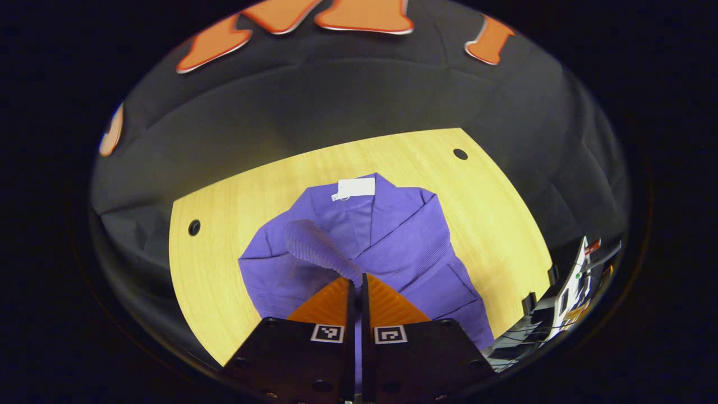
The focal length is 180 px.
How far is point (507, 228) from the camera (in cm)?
38.5
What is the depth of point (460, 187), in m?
0.45
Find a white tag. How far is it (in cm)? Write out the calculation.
Position in the image: (357, 187)
Edges: (337, 190), (375, 186)
Size in the image = √((375 - 337)² + (190 - 186)²) = 38 px
Physical size ≈ 9.3 cm
Depth = focal length × physical size / size in the image = 180 × 9.3 / 38 = 44.1 cm
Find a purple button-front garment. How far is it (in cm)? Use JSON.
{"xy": [377, 234], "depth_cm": 38.3}
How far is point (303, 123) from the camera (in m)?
0.35
